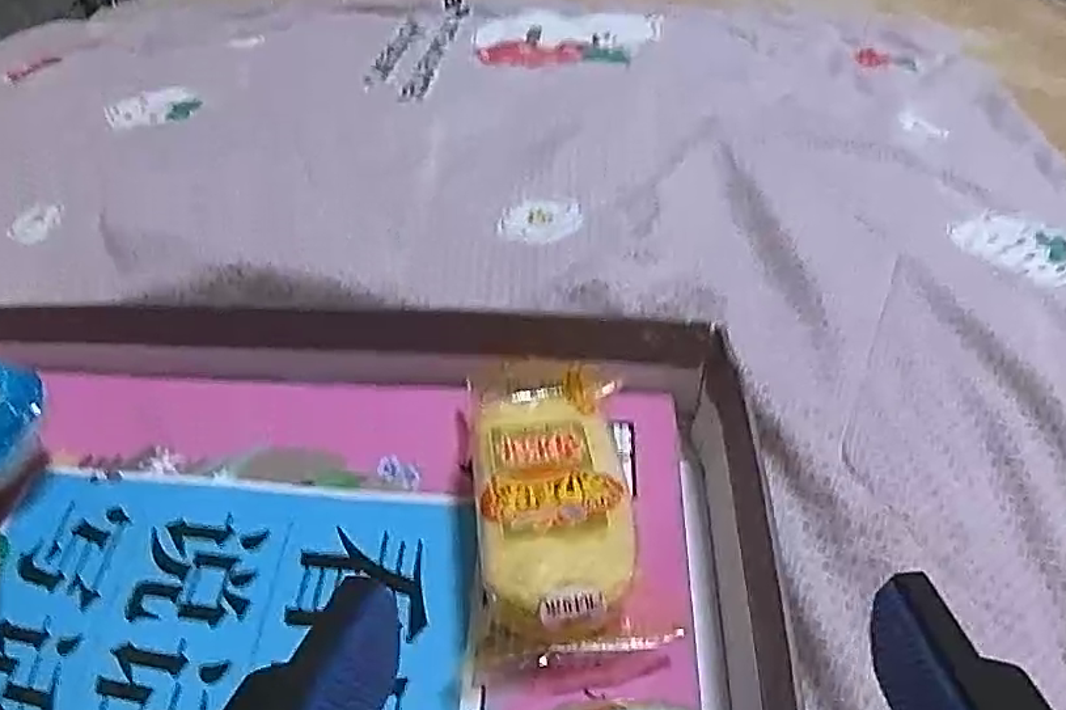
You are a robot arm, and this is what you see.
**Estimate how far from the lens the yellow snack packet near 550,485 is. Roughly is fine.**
0.21 m

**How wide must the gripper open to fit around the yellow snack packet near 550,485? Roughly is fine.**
0.04 m

